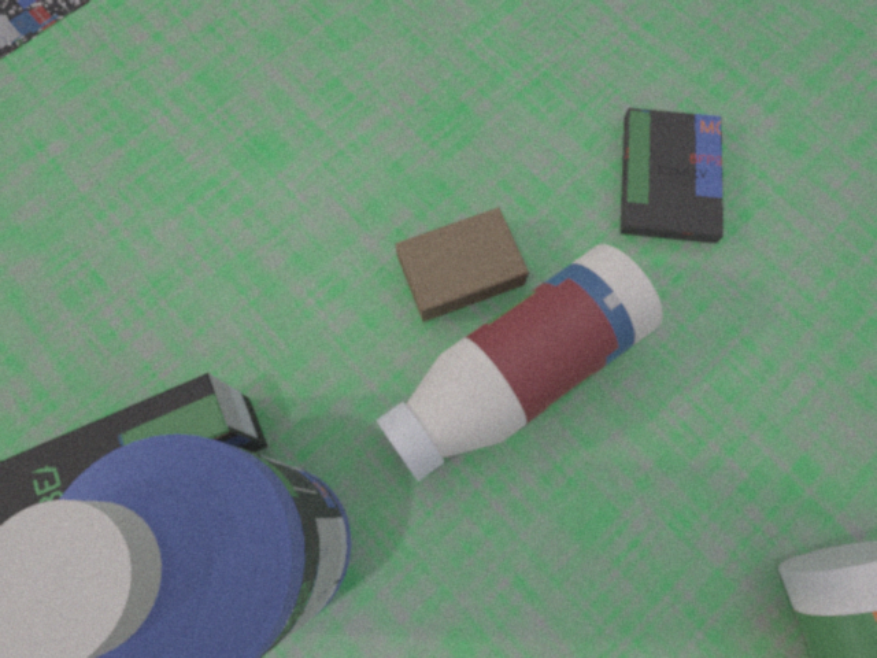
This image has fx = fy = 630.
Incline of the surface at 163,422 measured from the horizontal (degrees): 0 degrees
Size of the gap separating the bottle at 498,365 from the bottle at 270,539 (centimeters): 3.2 centimeters
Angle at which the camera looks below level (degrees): 73 degrees
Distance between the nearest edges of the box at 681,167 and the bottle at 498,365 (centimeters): 2.7 centimeters
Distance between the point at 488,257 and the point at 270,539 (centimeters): 16.7 centimeters
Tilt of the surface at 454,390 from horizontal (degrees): 24 degrees
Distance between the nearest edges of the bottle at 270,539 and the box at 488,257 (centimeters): 8.4 centimeters
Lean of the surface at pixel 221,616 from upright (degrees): 33 degrees
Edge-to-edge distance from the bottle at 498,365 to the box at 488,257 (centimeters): 1.0 centimeters
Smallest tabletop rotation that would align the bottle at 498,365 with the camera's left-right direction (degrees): 36 degrees
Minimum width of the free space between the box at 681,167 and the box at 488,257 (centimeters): 5.4 centimeters
